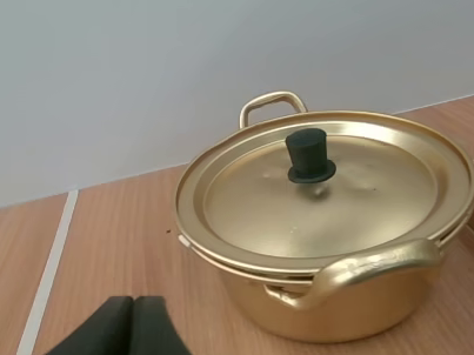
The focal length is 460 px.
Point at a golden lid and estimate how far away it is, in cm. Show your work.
Pixel: (402, 185)
Edge pixels: (179, 226), (463, 151)
Apparent size = sqrt((463 - 179)^2 + (226 - 151)^2) = 294 px
True size ≈ 16.7 cm
Distance = focal length * true size / apparent size = 460 * 16.7 / 294 = 26.1 cm
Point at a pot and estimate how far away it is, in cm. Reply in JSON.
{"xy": [326, 216], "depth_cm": 23.9}
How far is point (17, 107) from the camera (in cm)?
45.1
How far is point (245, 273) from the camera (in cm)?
22.7
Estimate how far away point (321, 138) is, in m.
0.254
